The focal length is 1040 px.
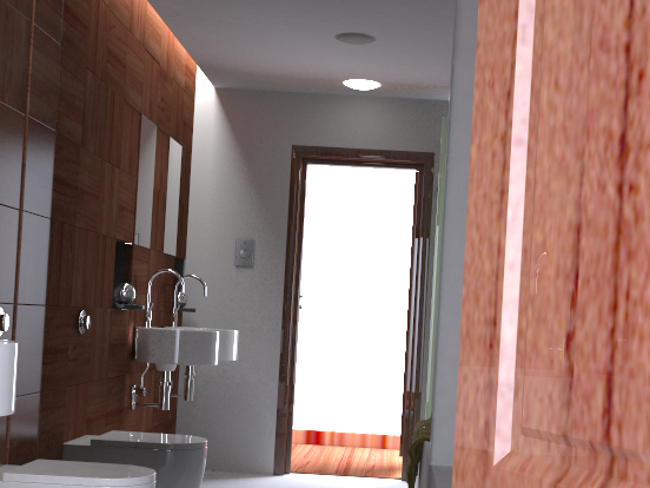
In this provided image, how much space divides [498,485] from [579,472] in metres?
0.13

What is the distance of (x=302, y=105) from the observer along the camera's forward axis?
387cm

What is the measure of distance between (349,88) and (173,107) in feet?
2.12

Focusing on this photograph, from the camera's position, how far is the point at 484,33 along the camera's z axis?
1120 millimetres

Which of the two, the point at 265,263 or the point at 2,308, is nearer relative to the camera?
the point at 2,308

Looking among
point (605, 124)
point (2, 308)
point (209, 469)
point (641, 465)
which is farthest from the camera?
point (209, 469)

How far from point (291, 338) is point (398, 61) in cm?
108

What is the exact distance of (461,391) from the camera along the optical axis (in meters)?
1.10

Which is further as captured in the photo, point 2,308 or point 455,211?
point 455,211

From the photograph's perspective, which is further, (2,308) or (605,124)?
(2,308)

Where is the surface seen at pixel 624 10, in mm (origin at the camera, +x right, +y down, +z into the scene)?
(258, -200, 900)

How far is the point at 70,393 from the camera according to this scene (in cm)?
385

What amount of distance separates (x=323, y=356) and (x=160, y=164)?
36.3 inches

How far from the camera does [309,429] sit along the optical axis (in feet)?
12.4

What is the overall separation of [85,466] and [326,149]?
1400mm

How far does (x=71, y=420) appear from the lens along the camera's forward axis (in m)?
3.84

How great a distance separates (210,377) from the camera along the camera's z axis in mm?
3817

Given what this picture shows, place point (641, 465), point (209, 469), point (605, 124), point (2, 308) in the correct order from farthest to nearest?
point (209, 469), point (2, 308), point (605, 124), point (641, 465)

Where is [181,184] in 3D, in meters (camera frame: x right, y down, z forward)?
(-0.52, -0.22, 3.88)

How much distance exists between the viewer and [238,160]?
387 centimetres

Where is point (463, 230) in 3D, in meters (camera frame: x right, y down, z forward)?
(0.51, -0.05, 3.82)

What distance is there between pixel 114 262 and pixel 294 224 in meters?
0.67

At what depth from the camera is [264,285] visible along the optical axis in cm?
383
